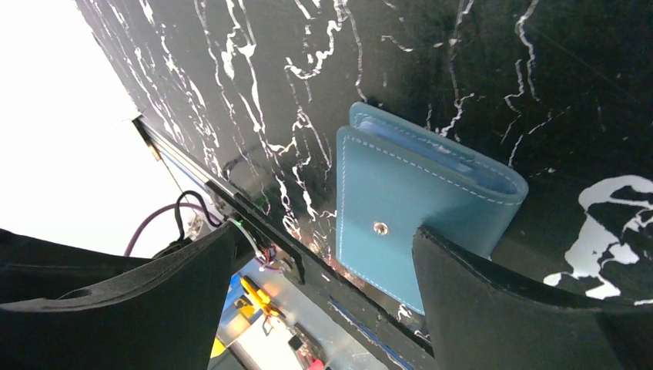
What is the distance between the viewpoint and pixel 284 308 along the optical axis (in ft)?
2.241

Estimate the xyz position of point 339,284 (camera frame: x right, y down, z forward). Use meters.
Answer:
(0.013, 0.100, 0.347)

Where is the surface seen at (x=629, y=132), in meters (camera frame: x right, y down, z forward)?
(0.080, -0.015, 0.087)

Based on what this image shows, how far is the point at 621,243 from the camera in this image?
0.107 meters

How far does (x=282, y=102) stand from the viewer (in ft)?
0.665

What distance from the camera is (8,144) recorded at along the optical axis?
46.2 centimetres

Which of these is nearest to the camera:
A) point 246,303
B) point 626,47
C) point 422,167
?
point 626,47

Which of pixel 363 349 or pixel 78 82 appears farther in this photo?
pixel 78 82

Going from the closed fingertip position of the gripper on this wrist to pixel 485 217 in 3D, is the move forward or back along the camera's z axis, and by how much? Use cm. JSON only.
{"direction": "back", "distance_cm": 2.7}

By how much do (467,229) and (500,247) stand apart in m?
0.028

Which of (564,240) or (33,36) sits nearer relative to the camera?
(564,240)

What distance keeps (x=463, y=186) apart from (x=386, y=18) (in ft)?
0.218

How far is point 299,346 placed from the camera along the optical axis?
799mm

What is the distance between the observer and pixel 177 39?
0.257 meters

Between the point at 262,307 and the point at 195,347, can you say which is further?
the point at 262,307

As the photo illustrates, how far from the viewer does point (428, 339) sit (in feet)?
0.862

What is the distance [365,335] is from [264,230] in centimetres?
16.9

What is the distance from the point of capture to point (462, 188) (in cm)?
12.1

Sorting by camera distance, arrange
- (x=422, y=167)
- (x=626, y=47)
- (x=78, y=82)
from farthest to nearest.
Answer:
(x=78, y=82)
(x=422, y=167)
(x=626, y=47)

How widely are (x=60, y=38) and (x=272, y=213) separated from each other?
0.388 m

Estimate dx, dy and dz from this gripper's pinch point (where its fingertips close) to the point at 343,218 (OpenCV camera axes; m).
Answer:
(0.011, -0.002, 0.036)

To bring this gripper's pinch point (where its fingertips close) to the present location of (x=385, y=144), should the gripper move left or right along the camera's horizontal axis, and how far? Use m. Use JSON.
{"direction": "right", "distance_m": 0.025}

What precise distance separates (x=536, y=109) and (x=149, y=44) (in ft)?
1.090

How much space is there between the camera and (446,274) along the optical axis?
10.6cm

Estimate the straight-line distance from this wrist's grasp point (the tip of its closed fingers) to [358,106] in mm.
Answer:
58

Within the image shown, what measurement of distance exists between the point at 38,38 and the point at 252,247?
1.269 ft

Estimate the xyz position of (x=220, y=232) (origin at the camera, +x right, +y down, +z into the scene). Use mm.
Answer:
(-41, 17, 129)
